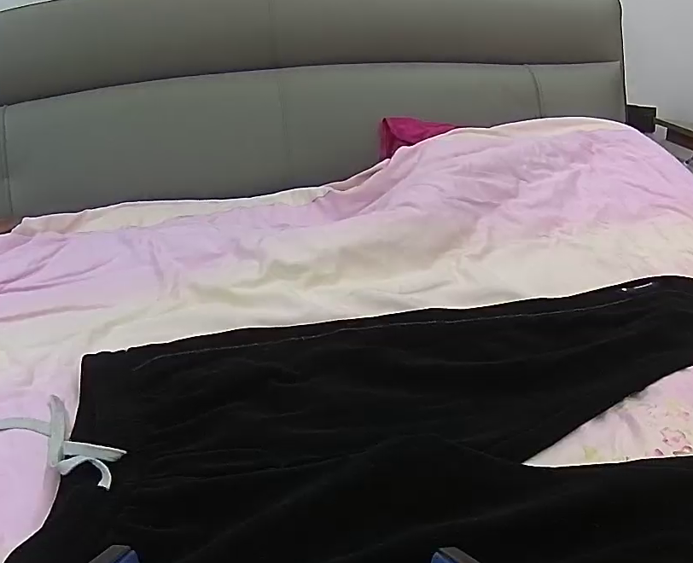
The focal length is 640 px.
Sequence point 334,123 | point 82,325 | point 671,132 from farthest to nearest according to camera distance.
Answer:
point 671,132 > point 334,123 > point 82,325

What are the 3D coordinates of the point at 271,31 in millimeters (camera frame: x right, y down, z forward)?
(-156, -580, 1373)

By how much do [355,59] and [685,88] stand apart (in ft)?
3.70

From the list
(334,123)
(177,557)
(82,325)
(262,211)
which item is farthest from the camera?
(334,123)

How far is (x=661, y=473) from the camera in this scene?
0.51 metres

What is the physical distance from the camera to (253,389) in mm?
644

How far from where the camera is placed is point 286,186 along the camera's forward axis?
53.91 inches

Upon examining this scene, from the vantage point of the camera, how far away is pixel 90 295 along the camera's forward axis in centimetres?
87.6

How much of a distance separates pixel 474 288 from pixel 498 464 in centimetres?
38.2

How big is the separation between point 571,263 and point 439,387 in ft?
1.31

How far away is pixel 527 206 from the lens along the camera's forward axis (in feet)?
3.57

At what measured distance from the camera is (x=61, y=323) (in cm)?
80.0

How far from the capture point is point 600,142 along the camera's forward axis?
1310 mm

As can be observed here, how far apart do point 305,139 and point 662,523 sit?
1.11m

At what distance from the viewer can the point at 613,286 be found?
2.885ft

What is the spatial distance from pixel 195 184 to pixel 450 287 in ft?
2.24

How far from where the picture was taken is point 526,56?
4.981 ft

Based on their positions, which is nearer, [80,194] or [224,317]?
[224,317]

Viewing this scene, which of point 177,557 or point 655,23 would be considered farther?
point 655,23

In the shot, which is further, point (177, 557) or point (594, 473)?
point (594, 473)

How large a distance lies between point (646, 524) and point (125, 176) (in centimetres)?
118.6

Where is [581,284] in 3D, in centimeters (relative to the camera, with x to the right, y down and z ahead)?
(34.4, -0.6, 89.2)

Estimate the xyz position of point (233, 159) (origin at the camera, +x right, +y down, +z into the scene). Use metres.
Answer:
(-0.238, -0.268, 1.348)
